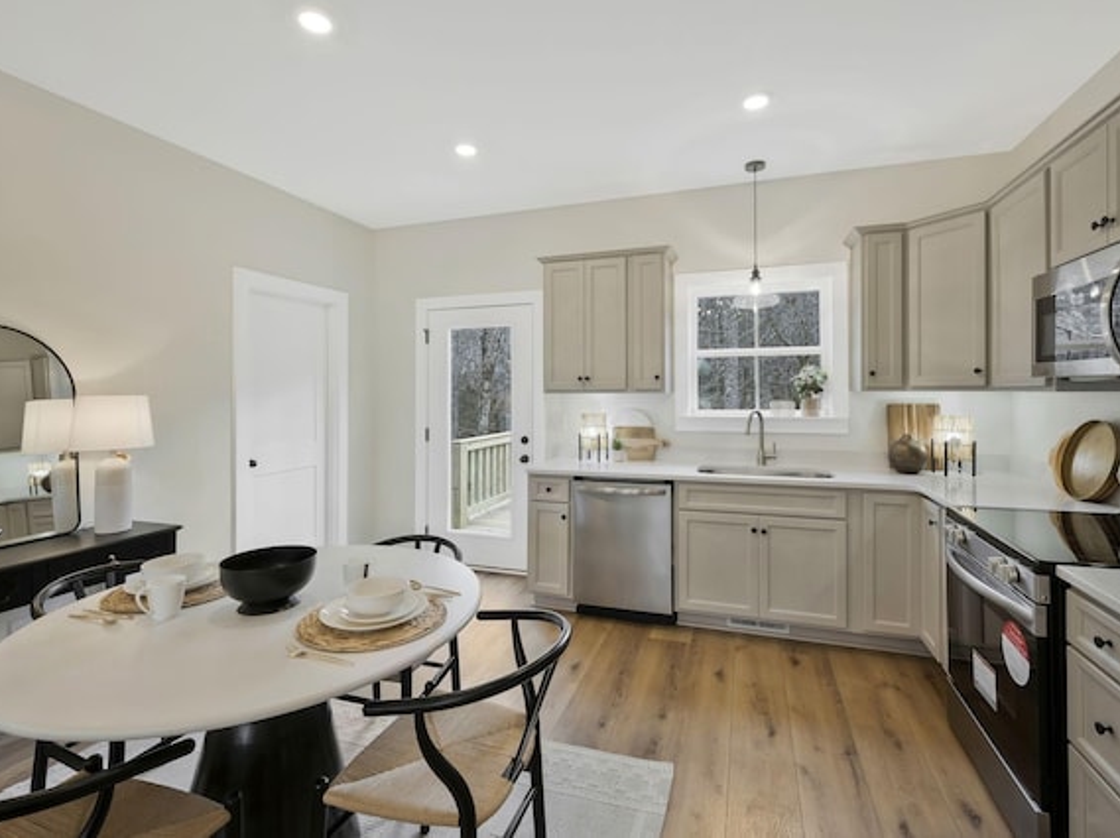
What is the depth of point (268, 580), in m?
1.486
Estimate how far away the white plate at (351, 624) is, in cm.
140.2
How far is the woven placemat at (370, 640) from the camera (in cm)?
135.1
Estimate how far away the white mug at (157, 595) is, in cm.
146.0
